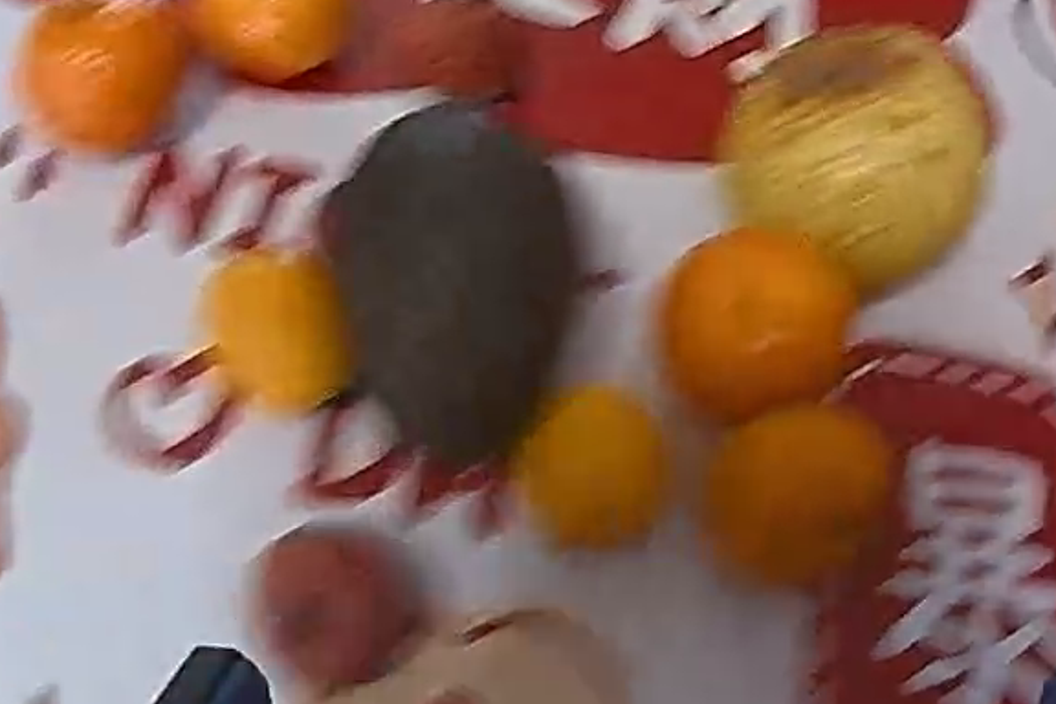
In a selfie-style mirrored version of this photo, is the yellow pear on the right side?

no

Scanning the image column by column from left to right, which do you reach first, the yellow pear or the dark avocado?

the dark avocado

